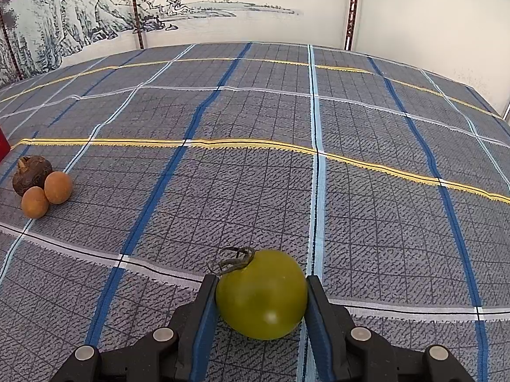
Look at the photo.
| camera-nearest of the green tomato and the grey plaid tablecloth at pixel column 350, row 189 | the green tomato |
